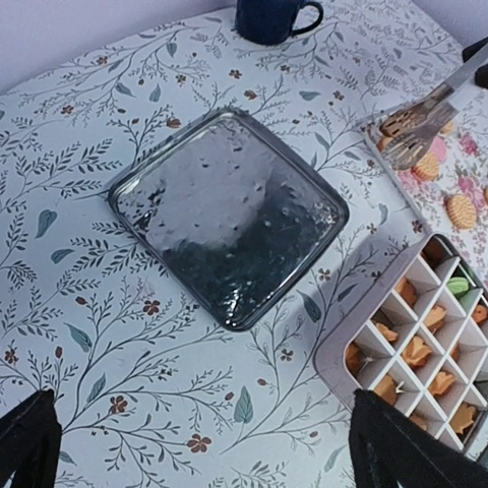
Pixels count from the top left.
If a vertical line through the gripper splits the frame and I delete the piece holding the cookie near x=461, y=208, is it the left or right piece that gets deleted?

right

Of left or right, which half of the picture lacks the cookie?

left

